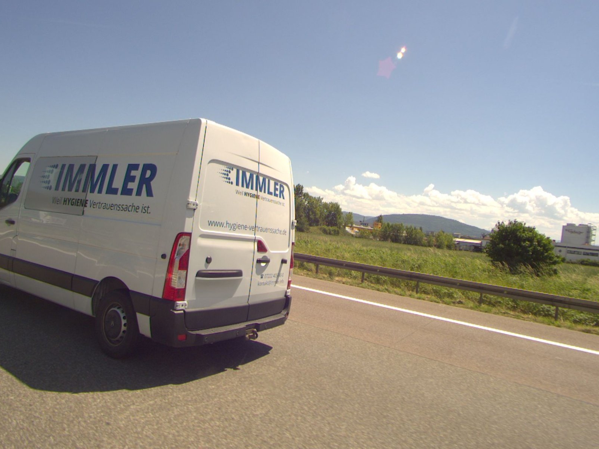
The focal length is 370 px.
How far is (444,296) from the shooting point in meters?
13.6

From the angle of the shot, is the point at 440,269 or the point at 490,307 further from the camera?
the point at 440,269

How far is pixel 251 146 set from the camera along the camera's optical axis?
3128mm

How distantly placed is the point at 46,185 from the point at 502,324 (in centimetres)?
979

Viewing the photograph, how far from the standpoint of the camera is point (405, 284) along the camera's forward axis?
14.3 m

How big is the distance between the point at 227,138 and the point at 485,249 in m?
16.3

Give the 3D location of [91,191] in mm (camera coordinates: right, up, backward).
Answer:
(-2340, 359, -4169)

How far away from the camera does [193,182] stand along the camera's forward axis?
3.38m

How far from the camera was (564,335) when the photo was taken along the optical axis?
876 cm

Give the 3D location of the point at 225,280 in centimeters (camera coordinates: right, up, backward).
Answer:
(-60, -44, -300)

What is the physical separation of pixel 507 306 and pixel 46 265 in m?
13.3

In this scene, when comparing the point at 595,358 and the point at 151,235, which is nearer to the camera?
the point at 151,235

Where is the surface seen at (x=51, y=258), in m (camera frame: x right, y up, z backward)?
(-2.94, -0.39, -4.39)

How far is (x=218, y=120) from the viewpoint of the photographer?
3.46m

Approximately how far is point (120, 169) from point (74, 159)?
3.32 feet

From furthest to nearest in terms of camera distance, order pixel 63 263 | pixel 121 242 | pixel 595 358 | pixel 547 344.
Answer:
1. pixel 547 344
2. pixel 595 358
3. pixel 63 263
4. pixel 121 242

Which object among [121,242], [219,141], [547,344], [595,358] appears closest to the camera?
[219,141]

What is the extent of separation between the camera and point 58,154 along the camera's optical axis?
4.75 meters

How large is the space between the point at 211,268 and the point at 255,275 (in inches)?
16.3

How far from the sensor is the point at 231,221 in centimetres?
305

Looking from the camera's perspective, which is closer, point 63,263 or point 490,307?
point 63,263

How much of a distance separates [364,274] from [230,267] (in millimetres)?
11171

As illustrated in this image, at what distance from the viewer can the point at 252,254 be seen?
2.90m
